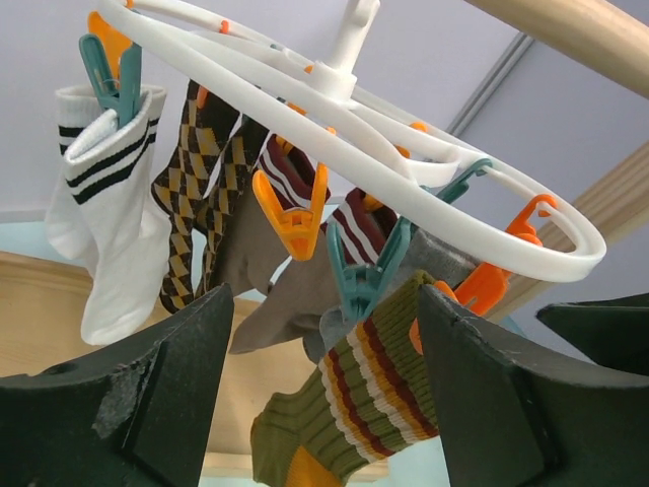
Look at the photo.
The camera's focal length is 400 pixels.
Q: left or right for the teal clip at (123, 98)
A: left
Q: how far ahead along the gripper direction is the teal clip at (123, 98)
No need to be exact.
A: 115 mm
